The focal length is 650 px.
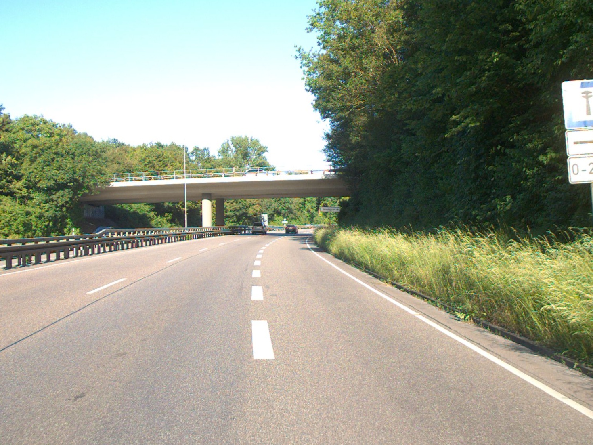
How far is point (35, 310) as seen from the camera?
11071mm

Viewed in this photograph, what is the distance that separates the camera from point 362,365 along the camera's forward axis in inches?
287

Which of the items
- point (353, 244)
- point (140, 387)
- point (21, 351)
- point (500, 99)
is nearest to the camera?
point (140, 387)

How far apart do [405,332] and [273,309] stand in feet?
9.88

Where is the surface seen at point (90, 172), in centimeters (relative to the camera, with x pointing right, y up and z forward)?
(-2457, 565, 7708)

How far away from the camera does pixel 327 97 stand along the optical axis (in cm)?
3694

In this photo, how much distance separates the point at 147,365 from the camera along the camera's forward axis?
7.06m

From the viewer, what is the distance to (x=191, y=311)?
11.3m

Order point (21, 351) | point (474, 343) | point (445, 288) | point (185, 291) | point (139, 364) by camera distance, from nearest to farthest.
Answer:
point (139, 364), point (21, 351), point (474, 343), point (445, 288), point (185, 291)

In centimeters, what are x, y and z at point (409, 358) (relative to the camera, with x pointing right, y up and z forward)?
(133, -152, 772)

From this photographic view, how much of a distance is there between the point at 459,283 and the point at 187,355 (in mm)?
6748

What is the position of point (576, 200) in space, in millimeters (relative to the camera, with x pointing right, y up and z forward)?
(6321, 476, 14928)

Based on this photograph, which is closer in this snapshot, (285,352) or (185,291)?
(285,352)

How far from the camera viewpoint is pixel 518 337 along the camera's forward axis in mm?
9246

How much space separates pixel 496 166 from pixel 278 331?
1159 centimetres

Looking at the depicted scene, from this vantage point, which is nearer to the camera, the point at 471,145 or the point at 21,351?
the point at 21,351

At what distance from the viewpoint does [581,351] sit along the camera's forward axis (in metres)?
7.69

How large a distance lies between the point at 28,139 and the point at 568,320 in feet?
263

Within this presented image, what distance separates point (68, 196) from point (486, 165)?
203 ft

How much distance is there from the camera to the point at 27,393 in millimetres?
5740

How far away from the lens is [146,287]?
1537cm

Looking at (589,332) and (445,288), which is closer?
(589,332)

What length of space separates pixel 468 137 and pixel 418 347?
13.4 meters
